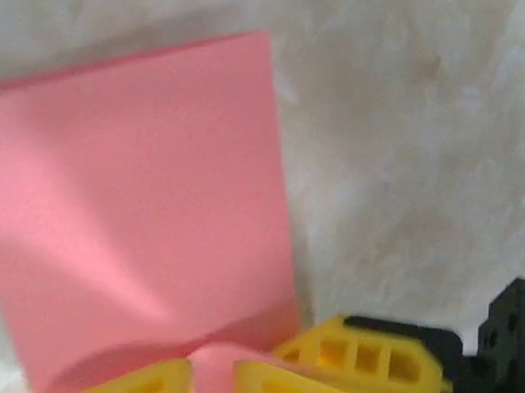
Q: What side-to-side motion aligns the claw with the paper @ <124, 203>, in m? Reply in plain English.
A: The off-center distance of the paper @ <124, 203> from the gripper centerline is 0.027 m to the left.
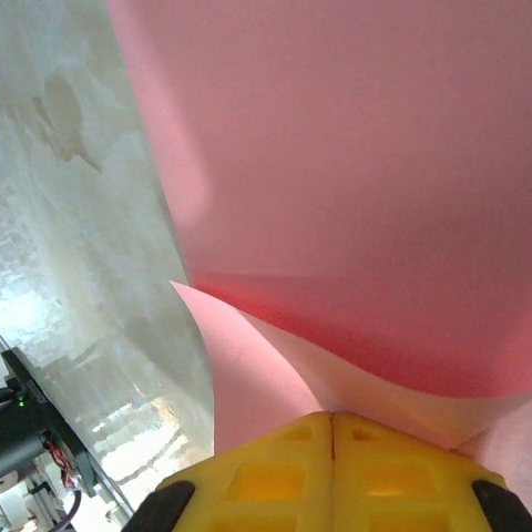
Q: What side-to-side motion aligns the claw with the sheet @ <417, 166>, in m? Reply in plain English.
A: The off-center distance of the sheet @ <417, 166> from the gripper centerline is 0.011 m to the right.
